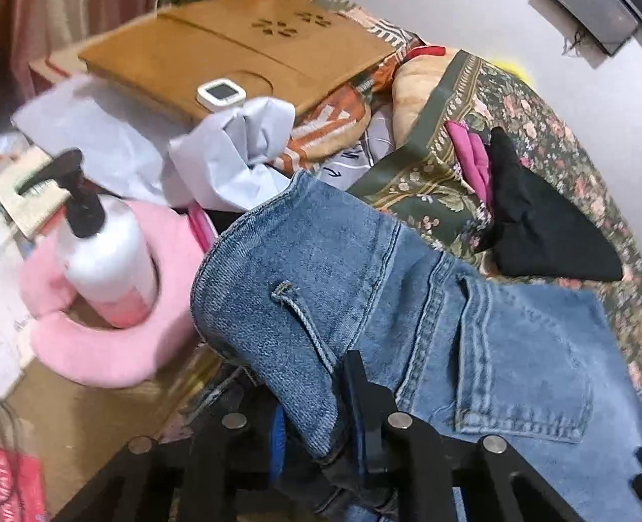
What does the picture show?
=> A black gripper is at a pair of blue jeans amid a clutter of fabrics, a pump bottle, a pink ring-shaped cushion and a brown wooden board.
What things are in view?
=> Blue jeans, a black gripper, a pump bottle, a pink curved cushion, a brown wooden board, a small white device, floral fabric and a black cloth are in view.
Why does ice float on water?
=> Ice floats because it is less dense than liquid water.
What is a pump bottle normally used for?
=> It is used to dispense liquids such as soap or lotion by pressing the top.
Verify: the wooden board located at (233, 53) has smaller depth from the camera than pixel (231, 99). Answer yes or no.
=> no
